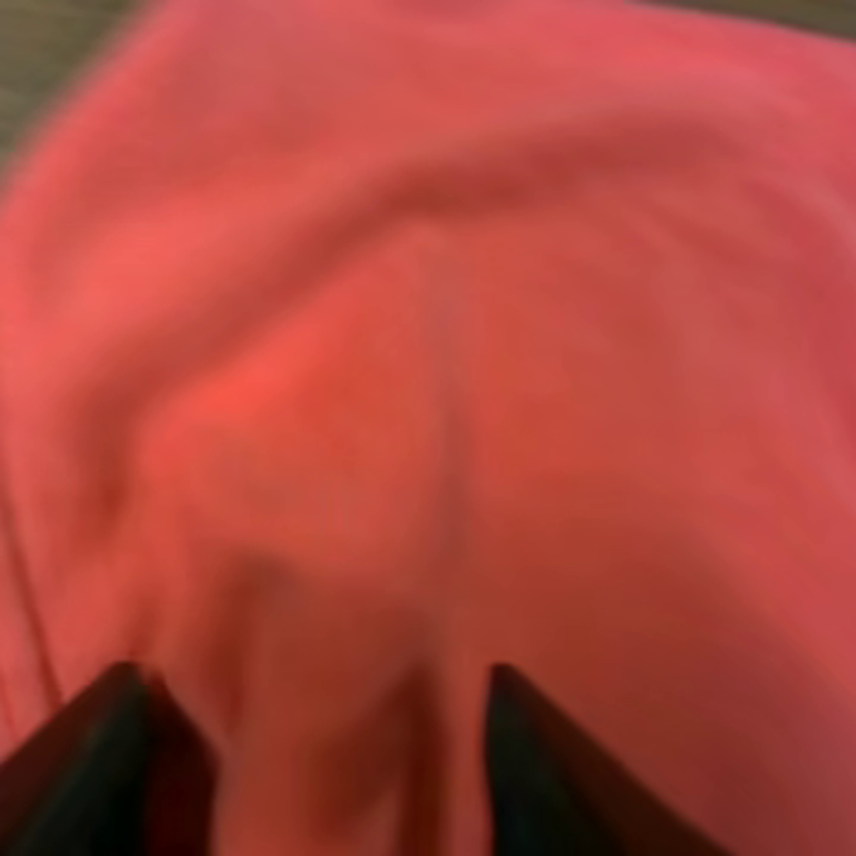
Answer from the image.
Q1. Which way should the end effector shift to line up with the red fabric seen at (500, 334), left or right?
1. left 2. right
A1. 2

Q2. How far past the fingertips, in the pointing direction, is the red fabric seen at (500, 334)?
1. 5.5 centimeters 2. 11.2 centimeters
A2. 1

